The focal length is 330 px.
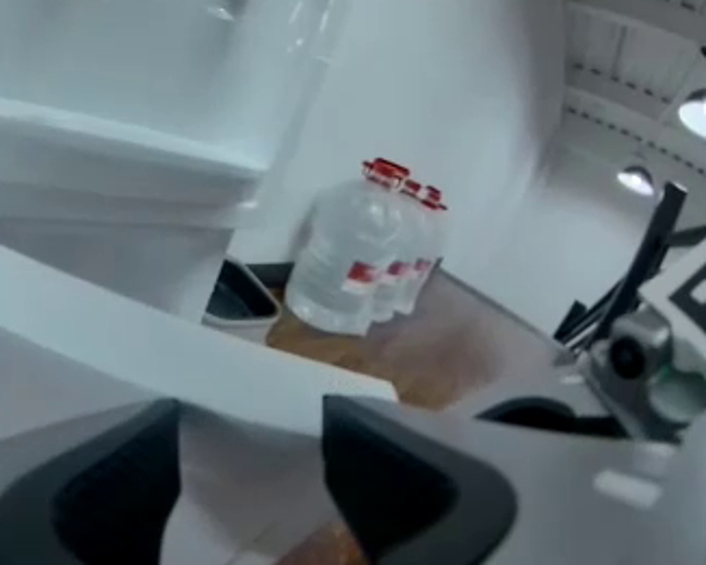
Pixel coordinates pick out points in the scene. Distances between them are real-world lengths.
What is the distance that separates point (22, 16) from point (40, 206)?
10.3 cm

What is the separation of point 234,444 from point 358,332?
96.1 cm

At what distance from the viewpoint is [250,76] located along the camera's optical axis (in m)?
0.20

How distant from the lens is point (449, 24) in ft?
3.75

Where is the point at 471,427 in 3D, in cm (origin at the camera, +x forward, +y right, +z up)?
(8.8, 3.2, -3.8)

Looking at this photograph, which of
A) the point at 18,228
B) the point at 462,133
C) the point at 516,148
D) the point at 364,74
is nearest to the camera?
the point at 18,228

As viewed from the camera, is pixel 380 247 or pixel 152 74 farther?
pixel 380 247

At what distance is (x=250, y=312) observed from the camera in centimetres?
60.5

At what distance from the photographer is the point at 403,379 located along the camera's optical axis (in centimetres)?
101.6

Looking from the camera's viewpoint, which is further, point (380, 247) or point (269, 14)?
point (380, 247)

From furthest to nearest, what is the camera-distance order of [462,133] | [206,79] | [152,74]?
1. [462,133]
2. [206,79]
3. [152,74]

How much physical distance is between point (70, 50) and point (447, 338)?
1.60 meters

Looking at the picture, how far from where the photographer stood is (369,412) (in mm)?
109

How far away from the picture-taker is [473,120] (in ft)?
5.78

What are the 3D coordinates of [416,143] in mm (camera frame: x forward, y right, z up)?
(1355, 292, 568)

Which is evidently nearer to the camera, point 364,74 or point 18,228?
point 18,228

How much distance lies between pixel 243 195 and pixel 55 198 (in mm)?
139

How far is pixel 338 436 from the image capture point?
110mm

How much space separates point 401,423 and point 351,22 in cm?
98.0

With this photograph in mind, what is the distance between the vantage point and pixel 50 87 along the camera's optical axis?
10.1 centimetres

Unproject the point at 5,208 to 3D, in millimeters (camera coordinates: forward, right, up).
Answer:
(93, -162, 32)

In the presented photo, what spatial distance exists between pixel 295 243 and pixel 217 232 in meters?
0.77

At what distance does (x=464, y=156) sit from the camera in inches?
74.31
